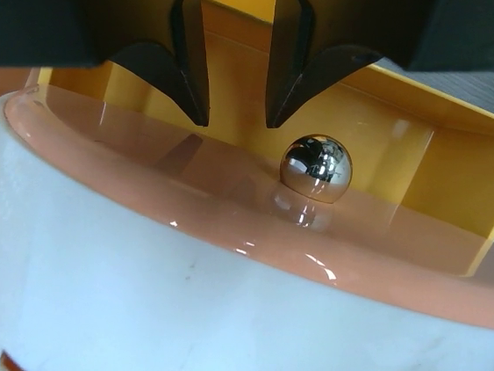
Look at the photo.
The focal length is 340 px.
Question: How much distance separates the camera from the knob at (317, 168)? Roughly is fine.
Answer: The knob at (317, 168) sits about 10 centimeters away.

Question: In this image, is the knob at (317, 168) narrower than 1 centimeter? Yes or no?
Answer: no

